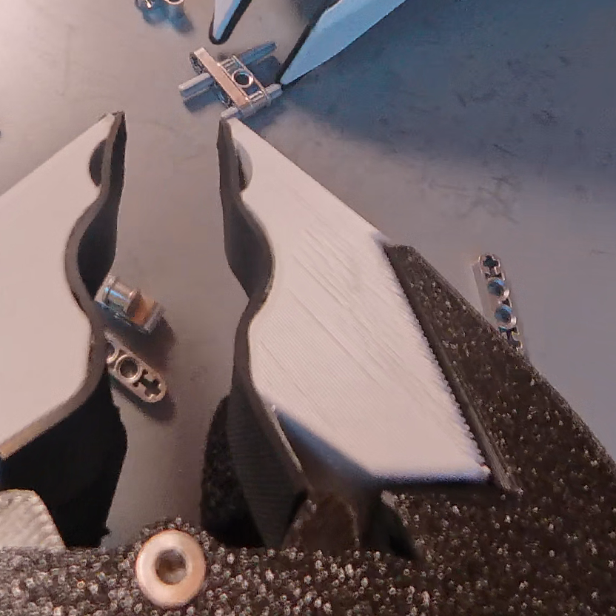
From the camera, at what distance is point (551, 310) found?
0.20m

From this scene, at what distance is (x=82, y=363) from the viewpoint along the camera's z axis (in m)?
0.07

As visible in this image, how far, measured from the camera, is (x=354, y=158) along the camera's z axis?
0.655ft

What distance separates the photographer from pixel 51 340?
2.97 inches

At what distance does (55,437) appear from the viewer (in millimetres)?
67

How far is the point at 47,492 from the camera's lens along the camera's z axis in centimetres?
7.0

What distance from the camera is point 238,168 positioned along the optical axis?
115mm

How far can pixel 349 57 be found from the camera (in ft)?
0.69

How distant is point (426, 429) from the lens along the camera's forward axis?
0.251ft
